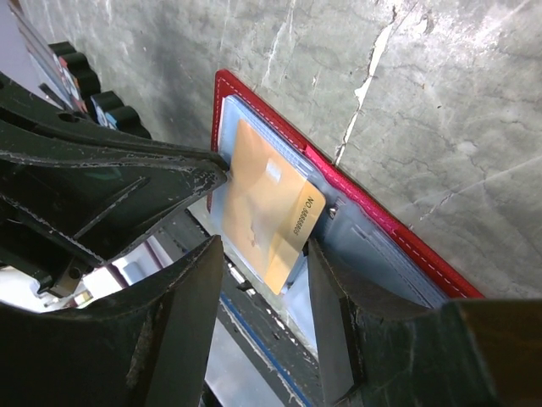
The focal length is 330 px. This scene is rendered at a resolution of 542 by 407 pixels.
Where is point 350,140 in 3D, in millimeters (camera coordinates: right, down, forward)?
(24, -21, 111)

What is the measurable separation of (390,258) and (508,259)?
0.035 metres

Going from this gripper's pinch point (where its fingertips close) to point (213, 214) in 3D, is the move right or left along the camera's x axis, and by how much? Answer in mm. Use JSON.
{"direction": "left", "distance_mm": 35}

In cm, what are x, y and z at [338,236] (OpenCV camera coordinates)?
(2.4, 1.4, 12.9)

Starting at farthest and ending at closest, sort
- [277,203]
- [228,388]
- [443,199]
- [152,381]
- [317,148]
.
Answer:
[228,388]
[277,203]
[317,148]
[443,199]
[152,381]

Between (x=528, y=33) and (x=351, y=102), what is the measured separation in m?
0.047

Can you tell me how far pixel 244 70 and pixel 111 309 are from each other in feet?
0.345

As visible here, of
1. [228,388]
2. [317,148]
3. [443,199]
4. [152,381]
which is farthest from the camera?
[228,388]

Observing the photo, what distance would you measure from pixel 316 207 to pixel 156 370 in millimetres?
80

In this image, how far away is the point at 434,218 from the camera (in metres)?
0.100

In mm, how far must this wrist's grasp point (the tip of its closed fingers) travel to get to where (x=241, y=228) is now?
39

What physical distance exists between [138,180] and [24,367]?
13.0cm

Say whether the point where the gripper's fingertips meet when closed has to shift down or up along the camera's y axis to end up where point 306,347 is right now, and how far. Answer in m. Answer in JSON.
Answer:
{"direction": "down", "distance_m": 0.076}

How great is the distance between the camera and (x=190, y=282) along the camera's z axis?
0.307 feet

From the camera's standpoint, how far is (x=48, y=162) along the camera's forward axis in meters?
0.139

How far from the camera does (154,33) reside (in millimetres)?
182

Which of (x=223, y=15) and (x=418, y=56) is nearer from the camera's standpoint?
(x=418, y=56)

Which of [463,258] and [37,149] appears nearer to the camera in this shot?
[463,258]

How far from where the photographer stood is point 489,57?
0.071 meters

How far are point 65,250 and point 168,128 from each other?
0.101 m

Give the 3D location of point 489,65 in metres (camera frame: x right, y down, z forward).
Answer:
(0.046, -0.030, 0.072)

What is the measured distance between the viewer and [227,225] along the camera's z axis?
0.199 metres

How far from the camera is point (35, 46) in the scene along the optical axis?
444 mm

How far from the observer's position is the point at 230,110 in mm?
149

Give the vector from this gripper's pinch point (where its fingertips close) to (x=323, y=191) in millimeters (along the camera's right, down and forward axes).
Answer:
(23, -22, -24)

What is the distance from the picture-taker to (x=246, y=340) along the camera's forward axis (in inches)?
11.63
